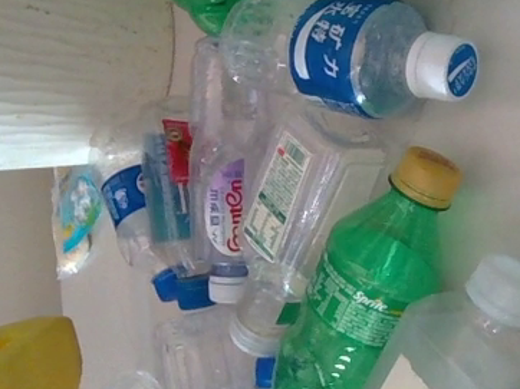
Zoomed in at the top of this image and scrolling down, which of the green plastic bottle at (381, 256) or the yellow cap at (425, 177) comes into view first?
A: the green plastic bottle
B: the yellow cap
B
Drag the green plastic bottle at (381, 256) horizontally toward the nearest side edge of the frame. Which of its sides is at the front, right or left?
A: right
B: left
A
